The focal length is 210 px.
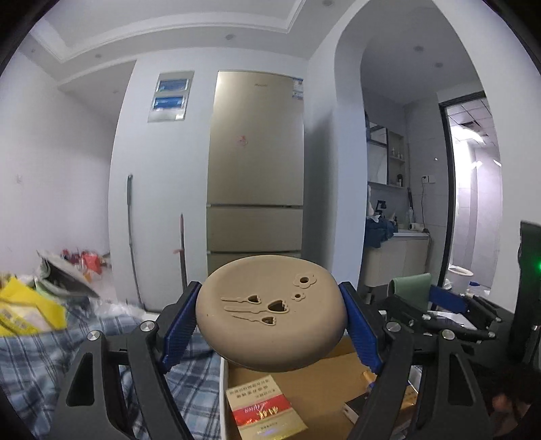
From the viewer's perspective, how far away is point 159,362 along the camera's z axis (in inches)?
2.20

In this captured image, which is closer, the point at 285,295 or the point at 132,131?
the point at 285,295

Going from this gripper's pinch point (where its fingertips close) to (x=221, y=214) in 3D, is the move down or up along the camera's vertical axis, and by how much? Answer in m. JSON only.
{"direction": "up", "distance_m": 0.109}

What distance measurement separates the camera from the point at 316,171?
61.01 inches

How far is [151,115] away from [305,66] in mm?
1483

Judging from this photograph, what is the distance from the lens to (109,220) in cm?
134.0

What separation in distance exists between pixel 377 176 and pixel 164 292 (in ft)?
7.09

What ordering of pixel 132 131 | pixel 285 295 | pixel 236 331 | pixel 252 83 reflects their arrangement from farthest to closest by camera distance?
pixel 132 131 → pixel 252 83 → pixel 285 295 → pixel 236 331

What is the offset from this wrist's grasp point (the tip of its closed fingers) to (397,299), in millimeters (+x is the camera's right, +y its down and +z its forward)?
(108, 25, 15)

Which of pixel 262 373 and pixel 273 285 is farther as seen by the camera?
pixel 262 373

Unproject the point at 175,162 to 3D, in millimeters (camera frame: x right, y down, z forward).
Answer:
(-724, -504, 1420)

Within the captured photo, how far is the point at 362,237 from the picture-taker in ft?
4.32

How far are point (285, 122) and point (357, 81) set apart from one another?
0.78 meters

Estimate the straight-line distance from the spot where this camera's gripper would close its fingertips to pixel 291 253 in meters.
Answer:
1.03

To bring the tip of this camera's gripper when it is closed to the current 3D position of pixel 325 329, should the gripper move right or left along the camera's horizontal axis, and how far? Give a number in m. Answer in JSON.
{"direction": "right", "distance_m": 0.024}

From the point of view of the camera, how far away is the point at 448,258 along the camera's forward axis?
1.41 m

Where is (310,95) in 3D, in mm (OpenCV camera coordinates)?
(358, -1203, 1578)

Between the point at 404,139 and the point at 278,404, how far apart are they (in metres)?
2.53

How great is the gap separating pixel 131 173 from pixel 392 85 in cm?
260.6

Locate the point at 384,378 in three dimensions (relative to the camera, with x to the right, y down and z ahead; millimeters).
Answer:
(37, 48, 46)

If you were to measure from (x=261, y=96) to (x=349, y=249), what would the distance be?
109.4cm

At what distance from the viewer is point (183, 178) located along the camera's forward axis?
4.747 ft

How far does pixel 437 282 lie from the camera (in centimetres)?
147.4

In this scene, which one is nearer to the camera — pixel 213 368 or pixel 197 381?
pixel 197 381

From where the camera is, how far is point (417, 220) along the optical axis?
179.0 cm

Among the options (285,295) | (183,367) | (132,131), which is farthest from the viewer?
(132,131)

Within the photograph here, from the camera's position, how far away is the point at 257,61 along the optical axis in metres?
1.44
